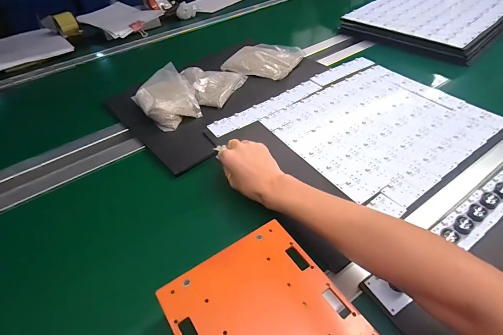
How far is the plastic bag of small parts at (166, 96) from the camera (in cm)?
68.6
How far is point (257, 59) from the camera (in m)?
0.79
